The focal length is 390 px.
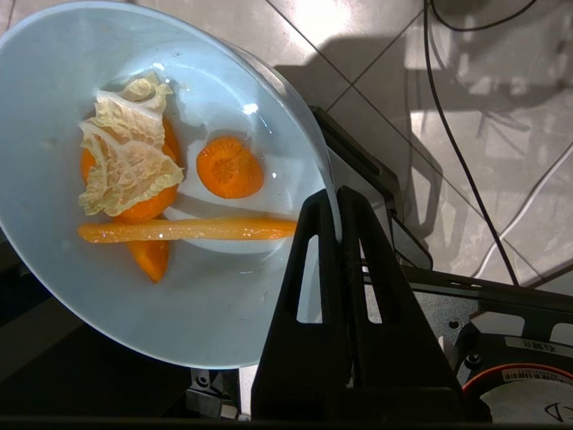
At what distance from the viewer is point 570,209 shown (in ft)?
2.24

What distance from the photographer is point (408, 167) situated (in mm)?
731

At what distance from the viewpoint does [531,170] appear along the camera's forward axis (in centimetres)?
66.6

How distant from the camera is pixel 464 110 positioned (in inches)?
25.66

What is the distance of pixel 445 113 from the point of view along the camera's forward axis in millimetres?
662

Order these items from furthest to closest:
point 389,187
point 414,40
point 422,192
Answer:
point 422,192 > point 414,40 > point 389,187

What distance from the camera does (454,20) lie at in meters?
0.59

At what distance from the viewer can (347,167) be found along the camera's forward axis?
1.646 ft

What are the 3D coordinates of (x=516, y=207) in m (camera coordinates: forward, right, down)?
(0.708, 0.434, -0.014)

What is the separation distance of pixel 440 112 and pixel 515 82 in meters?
0.12

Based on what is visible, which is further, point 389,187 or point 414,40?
point 414,40

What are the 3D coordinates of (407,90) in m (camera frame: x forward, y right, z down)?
(0.663, 0.211, -0.215)

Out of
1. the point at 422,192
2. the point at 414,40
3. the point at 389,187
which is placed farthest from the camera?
the point at 422,192

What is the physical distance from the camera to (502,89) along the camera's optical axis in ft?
2.03

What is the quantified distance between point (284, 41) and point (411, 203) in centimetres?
38.9

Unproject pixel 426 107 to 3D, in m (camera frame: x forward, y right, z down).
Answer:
(0.667, 0.245, -0.188)

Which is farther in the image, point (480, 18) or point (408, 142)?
point (408, 142)

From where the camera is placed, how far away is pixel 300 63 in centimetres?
69.4

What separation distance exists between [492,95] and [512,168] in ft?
0.46

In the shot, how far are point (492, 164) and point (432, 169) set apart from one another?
0.10 metres

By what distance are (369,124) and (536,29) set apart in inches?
11.41

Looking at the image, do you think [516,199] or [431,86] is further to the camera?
[516,199]

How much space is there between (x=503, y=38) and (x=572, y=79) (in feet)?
0.42
